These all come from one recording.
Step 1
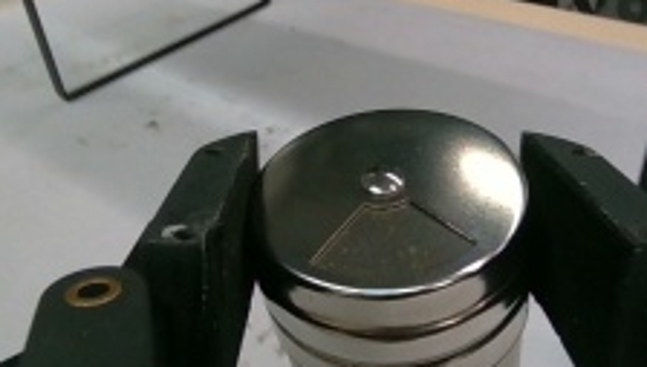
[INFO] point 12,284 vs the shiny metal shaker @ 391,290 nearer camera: The shiny metal shaker @ 391,290
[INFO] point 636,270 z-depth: 2.7 inches
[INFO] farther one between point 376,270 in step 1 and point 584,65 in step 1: Point 584,65 in step 1
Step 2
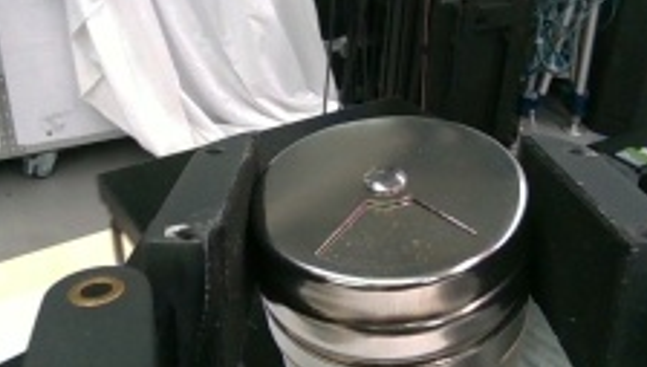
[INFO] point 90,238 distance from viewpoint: 26.0 inches
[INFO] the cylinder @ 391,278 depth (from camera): 2.8 inches
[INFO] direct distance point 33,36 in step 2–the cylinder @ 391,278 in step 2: 73.0 inches
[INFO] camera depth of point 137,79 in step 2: 70.6 inches
